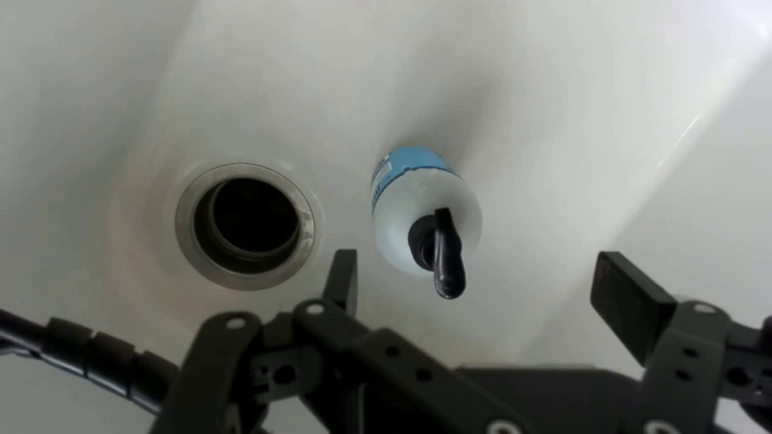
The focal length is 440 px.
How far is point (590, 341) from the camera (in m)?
0.371
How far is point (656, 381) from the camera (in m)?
0.082
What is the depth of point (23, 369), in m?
0.385
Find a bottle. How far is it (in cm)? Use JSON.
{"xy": [419, 232], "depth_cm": 22.5}
